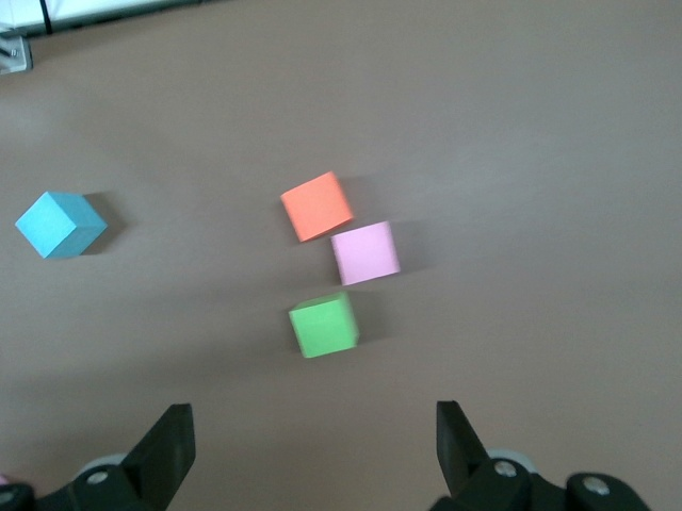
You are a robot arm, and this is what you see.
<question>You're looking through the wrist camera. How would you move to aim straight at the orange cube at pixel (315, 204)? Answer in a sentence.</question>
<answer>Pointing the fingers straight at the orange cube at pixel (315, 204) calls for a shift of 1.7 cm to the left and 8.3 cm up.</answer>
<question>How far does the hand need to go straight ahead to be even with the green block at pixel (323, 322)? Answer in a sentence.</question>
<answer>The green block at pixel (323, 322) lies ahead of the gripper tips, along the gripper axis, by 30.3 cm.</answer>
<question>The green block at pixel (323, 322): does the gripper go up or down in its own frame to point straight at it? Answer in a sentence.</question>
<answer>In the tool frame, pointing straight at the green block at pixel (323, 322) requires the gripper to move down.</answer>
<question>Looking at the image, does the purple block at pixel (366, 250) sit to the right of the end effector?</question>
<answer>yep</answer>
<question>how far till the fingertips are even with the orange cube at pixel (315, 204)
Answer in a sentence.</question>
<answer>Counting only the direction the gripper points, the orange cube at pixel (315, 204) is ahead of the jaw tips by 30.9 cm.</answer>
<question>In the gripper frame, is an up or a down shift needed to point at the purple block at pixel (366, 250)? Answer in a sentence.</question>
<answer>For pointing at the purple block at pixel (366, 250), the required vertical shift in gripper coordinates is up.</answer>
